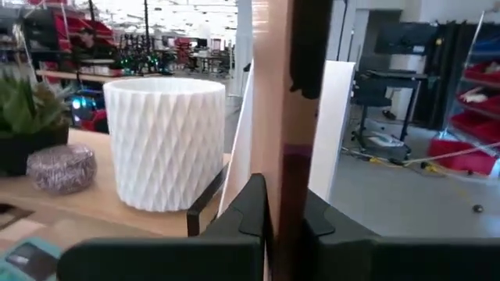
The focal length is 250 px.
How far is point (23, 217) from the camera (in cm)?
45.9
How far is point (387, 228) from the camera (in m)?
1.860
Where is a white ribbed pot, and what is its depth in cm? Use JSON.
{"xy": [166, 110], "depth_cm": 20.2}
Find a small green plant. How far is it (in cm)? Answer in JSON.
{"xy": [32, 109], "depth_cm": 28.6}
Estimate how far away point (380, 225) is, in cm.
188.5
